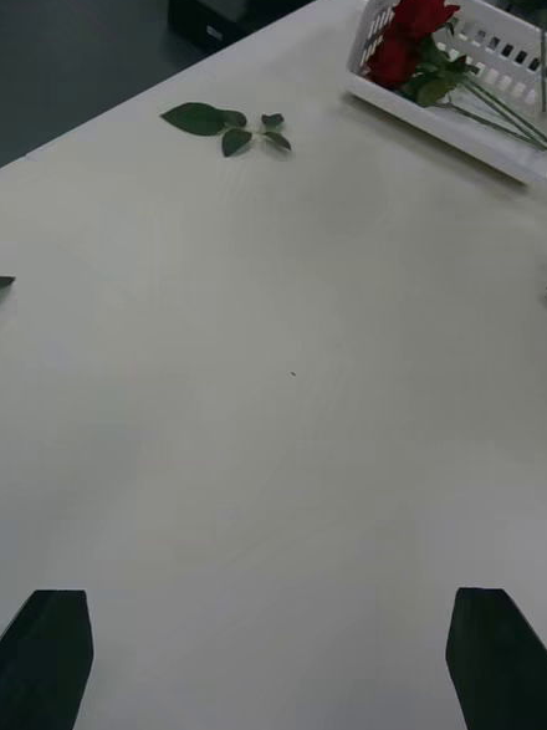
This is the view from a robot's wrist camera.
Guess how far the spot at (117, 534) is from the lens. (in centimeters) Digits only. 32.6
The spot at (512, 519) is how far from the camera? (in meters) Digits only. 0.402
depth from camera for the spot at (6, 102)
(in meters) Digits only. 1.690
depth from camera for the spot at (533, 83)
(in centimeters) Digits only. 79.4
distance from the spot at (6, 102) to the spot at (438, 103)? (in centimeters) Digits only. 160.7
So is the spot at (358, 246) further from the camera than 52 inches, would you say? nope
